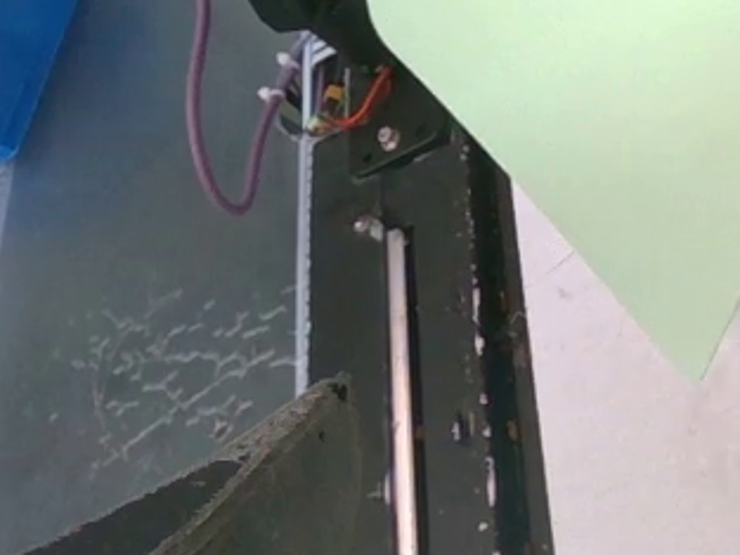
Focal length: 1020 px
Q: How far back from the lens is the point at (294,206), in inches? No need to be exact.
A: It's roughly 26 inches from the lens.
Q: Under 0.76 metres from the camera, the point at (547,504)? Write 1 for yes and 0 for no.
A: 1
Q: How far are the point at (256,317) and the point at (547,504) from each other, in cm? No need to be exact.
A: Somewhere around 25 centimetres.
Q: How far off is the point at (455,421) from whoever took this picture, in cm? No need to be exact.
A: Roughly 52 centimetres from the viewpoint.
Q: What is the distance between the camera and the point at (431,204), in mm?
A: About 592 millimetres from the camera.
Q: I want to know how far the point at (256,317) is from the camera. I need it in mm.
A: 654 millimetres from the camera.
